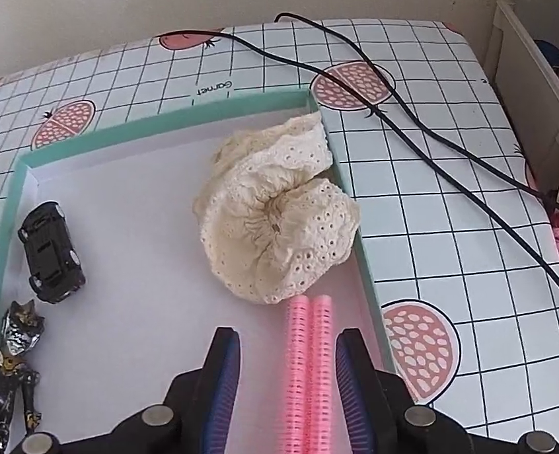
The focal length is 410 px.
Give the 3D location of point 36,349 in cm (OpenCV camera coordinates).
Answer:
(-15.3, 7.6, 21.3)

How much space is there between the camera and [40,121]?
336mm

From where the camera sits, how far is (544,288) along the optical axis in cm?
20.8

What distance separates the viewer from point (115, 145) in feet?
0.917

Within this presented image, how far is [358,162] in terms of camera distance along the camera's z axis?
26.9 centimetres

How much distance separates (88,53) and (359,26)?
287mm

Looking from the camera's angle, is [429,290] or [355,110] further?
[355,110]

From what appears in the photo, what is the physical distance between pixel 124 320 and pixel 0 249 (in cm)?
10.7

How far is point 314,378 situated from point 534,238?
0.547ft

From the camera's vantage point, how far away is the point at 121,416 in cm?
19.1

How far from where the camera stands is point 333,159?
23.2cm

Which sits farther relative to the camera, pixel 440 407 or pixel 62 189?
pixel 62 189

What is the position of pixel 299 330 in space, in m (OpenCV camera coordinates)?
(0.009, 0.049, 0.188)

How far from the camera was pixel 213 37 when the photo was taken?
366 mm

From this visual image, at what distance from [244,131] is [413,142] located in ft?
0.390

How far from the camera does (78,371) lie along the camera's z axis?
0.674 feet

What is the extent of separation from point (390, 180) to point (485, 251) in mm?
77

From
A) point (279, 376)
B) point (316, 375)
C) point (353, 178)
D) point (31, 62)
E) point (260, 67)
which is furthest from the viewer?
point (31, 62)

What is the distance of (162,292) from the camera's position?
0.227 metres

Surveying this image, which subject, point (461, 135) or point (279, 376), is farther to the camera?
point (461, 135)

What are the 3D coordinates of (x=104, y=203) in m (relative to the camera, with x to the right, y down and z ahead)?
(-0.122, -0.016, 0.265)

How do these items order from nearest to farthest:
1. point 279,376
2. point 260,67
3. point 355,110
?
point 279,376 → point 355,110 → point 260,67
